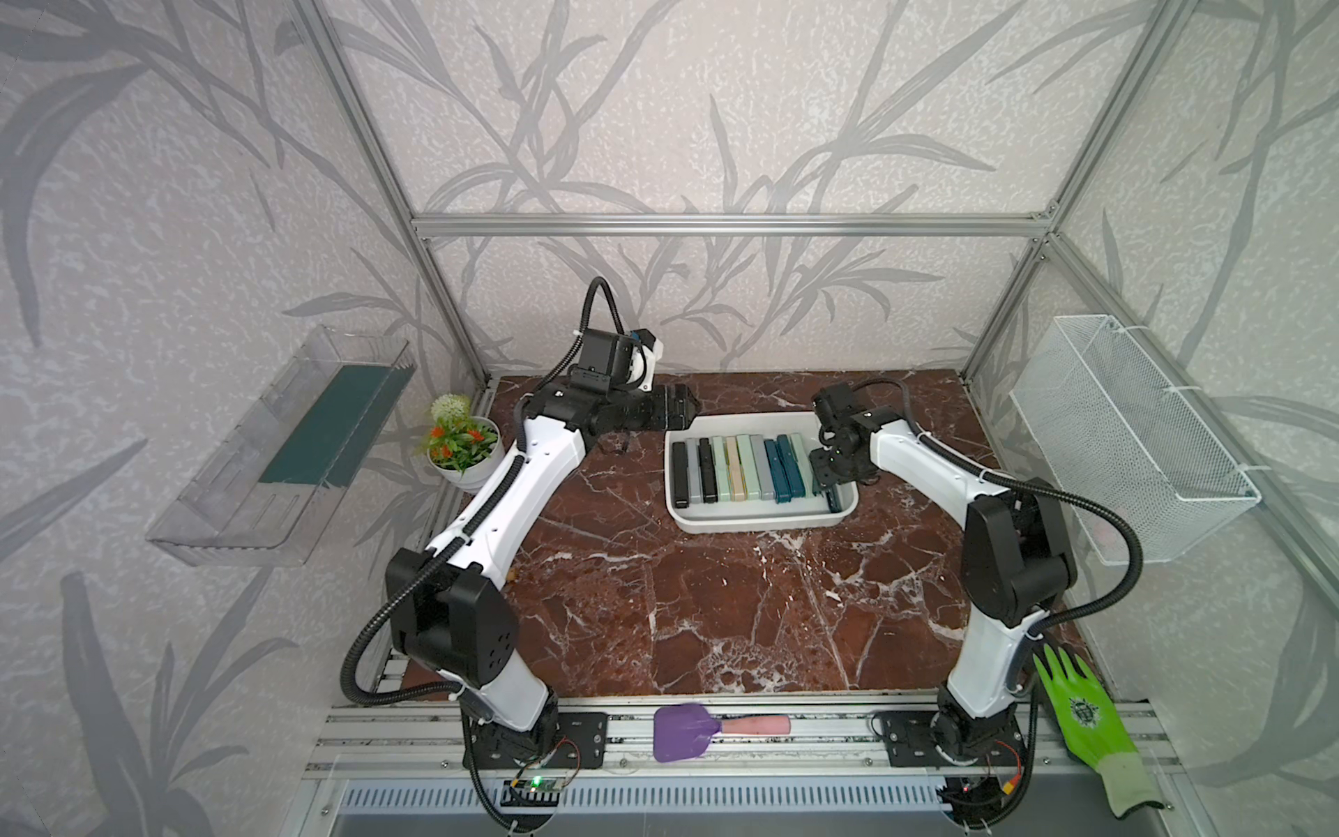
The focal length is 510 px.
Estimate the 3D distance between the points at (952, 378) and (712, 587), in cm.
77.3
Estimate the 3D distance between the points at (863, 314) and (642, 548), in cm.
69.9
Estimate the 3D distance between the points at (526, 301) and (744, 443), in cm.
56.1
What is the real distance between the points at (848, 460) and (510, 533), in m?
0.489
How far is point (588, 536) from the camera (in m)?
0.965
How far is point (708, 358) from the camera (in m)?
1.238
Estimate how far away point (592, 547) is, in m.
0.951
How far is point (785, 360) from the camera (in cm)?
125.3
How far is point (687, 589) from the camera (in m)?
0.900
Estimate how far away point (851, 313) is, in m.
1.149
